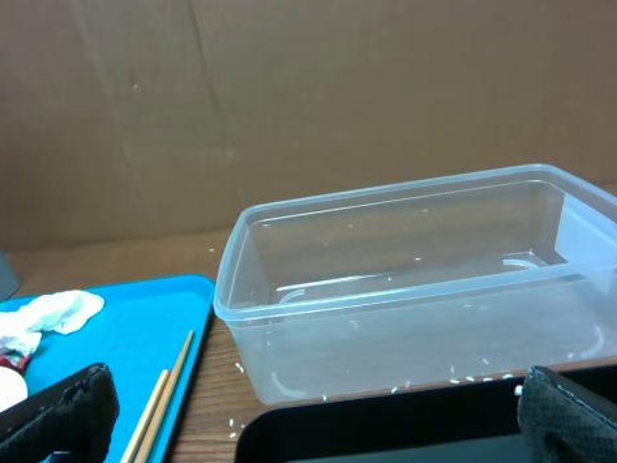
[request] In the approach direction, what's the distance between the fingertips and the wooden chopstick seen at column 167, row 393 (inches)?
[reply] Something like 7.3 inches.
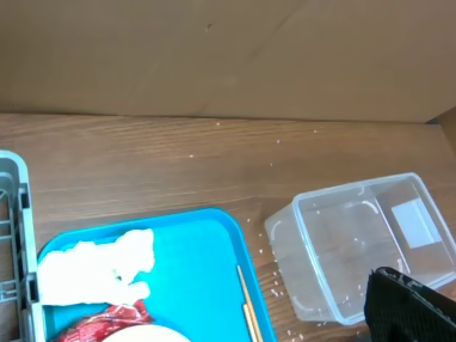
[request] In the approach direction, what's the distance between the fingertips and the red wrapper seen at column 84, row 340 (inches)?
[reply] Something like 9.0 inches.
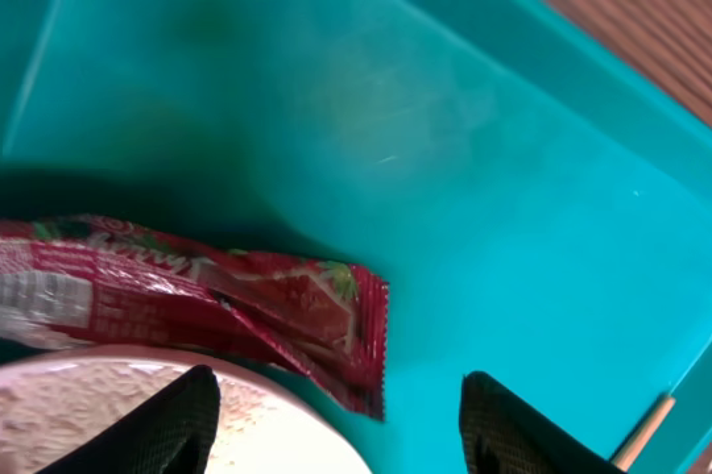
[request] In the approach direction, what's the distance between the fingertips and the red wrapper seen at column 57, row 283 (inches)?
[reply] Something like 1.3 inches.
